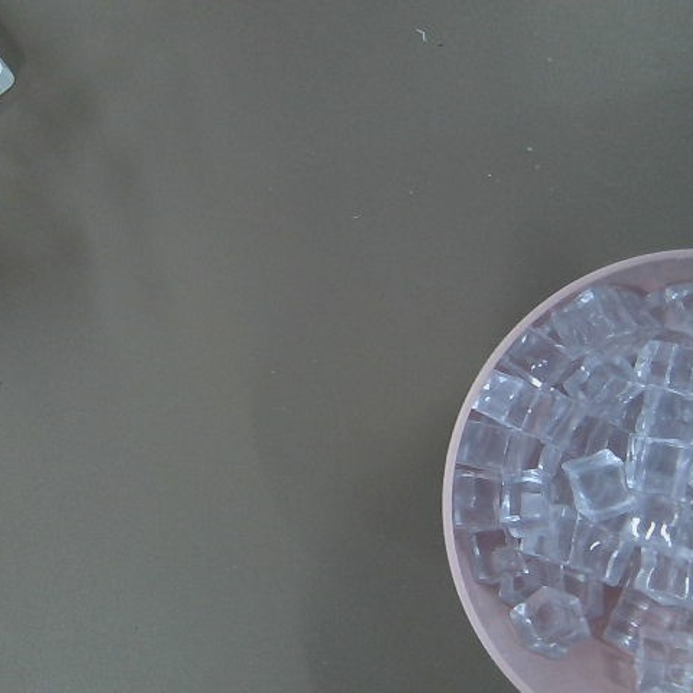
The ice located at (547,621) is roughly 3.2 centimetres across.
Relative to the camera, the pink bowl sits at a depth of 29.8 centimetres.
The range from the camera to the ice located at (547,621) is 29.4 centimetres.
